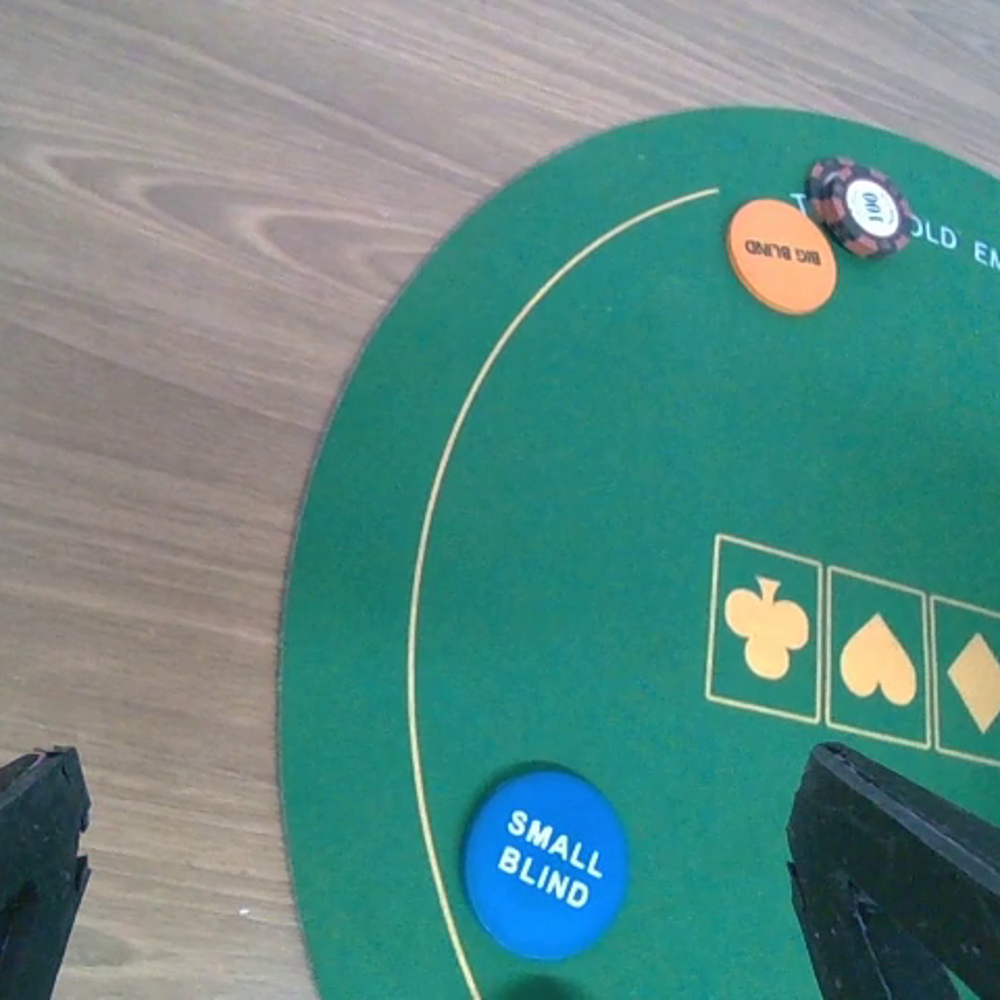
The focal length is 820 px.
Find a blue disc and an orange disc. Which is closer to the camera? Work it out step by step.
Blue disc: at (544, 844), depth ≈ 22.3 cm
Orange disc: at (780, 255), depth ≈ 31.5 cm
Compare the depths: 22.3 < 31.5
Answer: blue disc
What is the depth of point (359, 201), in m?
0.271
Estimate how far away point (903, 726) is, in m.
0.274
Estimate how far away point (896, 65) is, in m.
0.379
